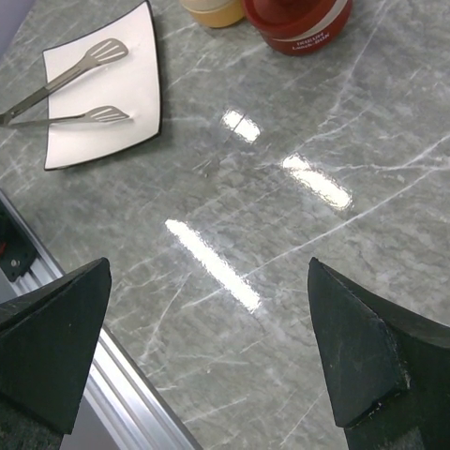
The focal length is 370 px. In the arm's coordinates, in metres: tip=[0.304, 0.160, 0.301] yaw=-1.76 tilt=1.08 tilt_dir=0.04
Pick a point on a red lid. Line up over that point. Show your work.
Red lid: at (282, 19)
Going straight down, the gripper lands at: (322, 277)
Gap right in the picture ~ -0.017 m
Gap up in the picture ~ 0.275 m
Picture right, in the arm's axes = (cos(yaw), sin(yaw)) = (cos(-1.76), sin(-1.76)) = (-0.188, -0.982)
Picture up, in the arm's axes = (-sin(yaw), cos(yaw)) = (0.982, -0.188)
Move = gap right * picture right + gap up * picture up = -0.017 * (-0.188, -0.982) + 0.275 * (0.982, -0.188) = (0.273, -0.035) m
Target = tip + move = (0.304, 0.160) + (0.273, -0.035) = (0.577, 0.125) m
Distance to move = sqrt(0.273**2 + (-0.035)**2) = 0.275 m
Lined up to begin with (within 0.02 m)? 0.275 >= 0.02, so no
